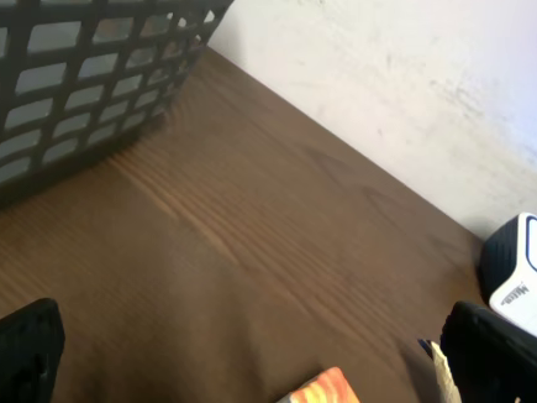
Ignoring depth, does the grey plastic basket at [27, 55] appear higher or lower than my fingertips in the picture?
higher
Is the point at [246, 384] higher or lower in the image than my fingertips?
lower
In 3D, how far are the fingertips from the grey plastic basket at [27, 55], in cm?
14.3
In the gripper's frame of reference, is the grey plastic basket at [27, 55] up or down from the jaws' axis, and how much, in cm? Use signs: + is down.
-4.7
